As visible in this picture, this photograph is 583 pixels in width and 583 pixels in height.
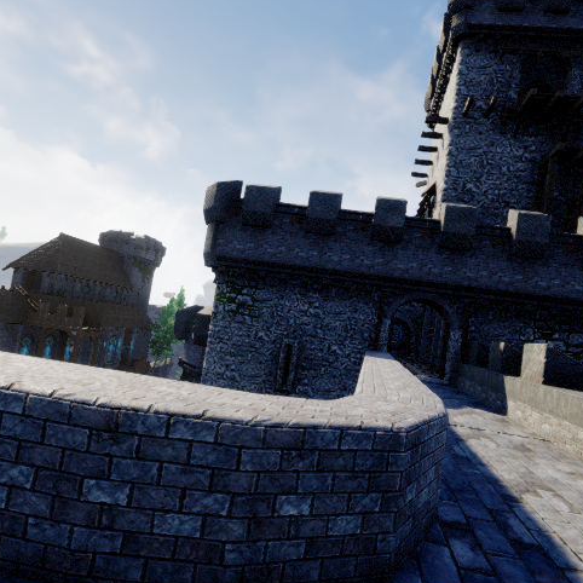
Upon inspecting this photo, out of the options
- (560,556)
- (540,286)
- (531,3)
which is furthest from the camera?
(531,3)

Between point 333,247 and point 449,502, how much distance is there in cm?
1443

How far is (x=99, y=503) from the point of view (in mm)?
2220

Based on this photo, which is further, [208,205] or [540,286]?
[208,205]

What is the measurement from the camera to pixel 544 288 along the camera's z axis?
1554 cm

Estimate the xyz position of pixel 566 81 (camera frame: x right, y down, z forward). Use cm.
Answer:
(1612, -1224, 2162)

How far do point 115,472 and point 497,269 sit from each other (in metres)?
17.1

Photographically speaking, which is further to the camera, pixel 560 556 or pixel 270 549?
pixel 560 556

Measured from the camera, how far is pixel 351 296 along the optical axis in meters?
17.7

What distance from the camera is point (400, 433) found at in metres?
2.50

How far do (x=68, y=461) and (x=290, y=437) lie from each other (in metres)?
1.24

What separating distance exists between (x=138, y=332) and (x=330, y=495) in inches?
2603

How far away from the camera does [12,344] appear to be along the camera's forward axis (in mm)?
42662

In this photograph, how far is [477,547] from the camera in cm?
299

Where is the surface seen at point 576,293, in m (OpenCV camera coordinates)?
(12.06, 0.09, 15.25)

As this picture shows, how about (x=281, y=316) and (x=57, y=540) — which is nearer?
(x=57, y=540)

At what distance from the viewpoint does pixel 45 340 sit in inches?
1836

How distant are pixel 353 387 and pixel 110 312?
49597mm

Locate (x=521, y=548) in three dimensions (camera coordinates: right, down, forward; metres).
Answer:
(1.97, 2.20, 3.05)

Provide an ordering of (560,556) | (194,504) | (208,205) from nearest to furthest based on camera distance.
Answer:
(194,504)
(560,556)
(208,205)

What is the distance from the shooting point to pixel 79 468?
2252 mm

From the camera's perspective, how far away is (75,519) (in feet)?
7.28

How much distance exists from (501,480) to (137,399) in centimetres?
466
